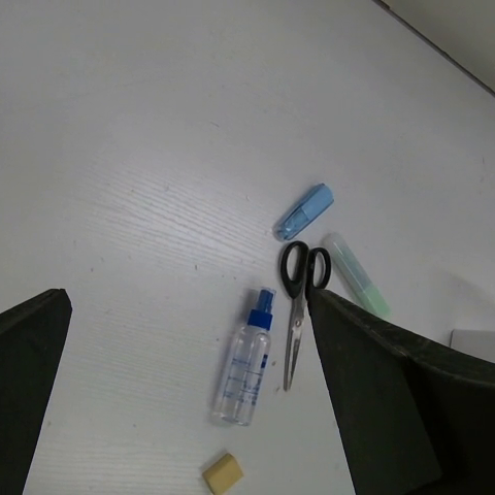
For the black-handled scissors, what's the left/right correction for the gripper, in cm? Tell me briefly.

11 cm right to line up with the black-handled scissors.

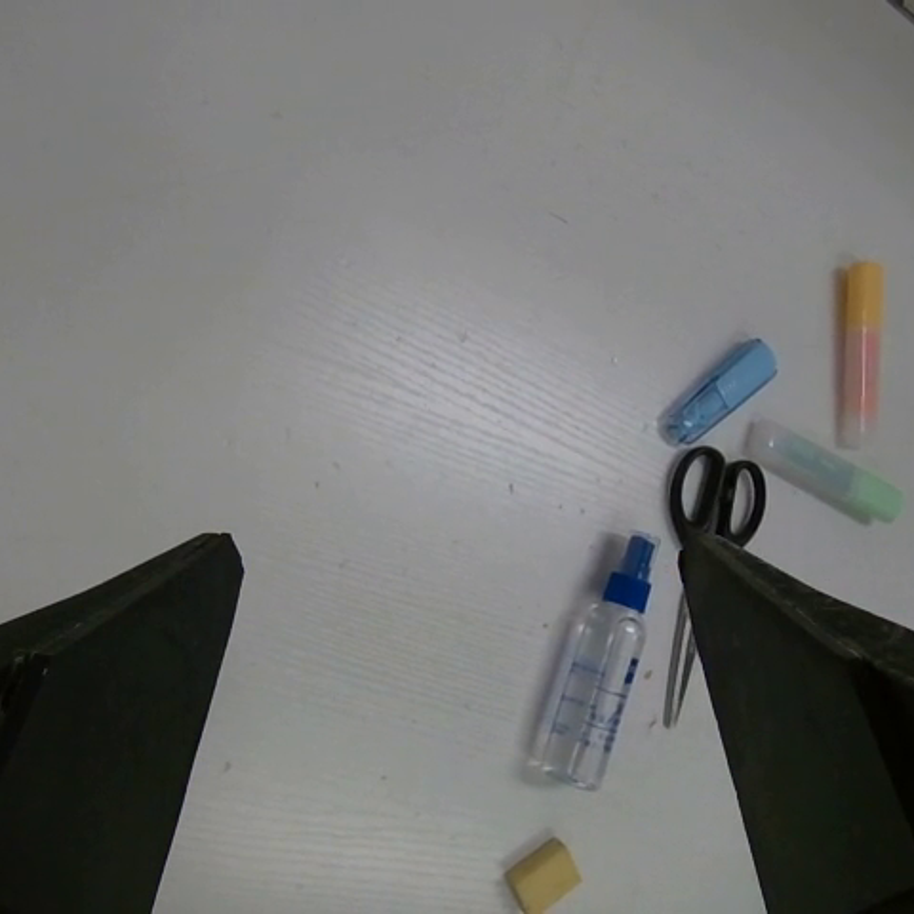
For the orange marker at (867, 277), what's the left/right correction for the gripper, in cm? Reply in plain English.

25 cm right to line up with the orange marker at (867, 277).

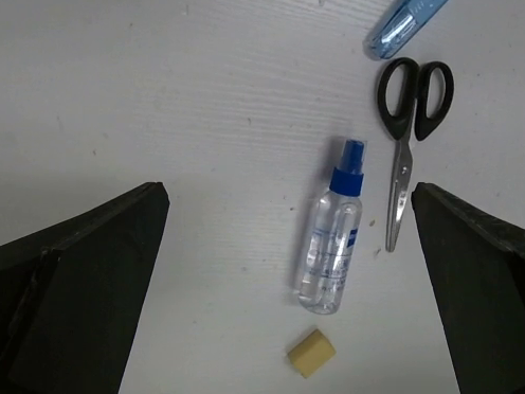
For the scissors, what's the left/right correction for the gripper, in cm? Tell me briefly.

9 cm right to line up with the scissors.

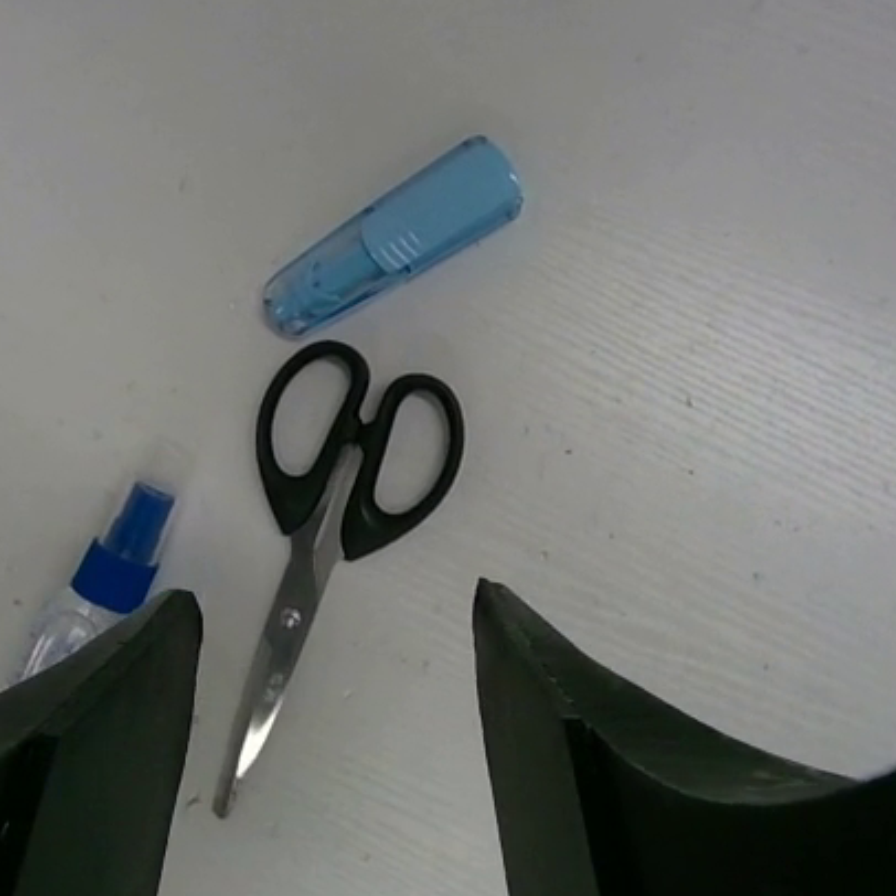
For the blue marker at (466, 193), what's the left/right correction for the gripper, in cm? Reply in plain English.

4 cm right to line up with the blue marker at (466, 193).

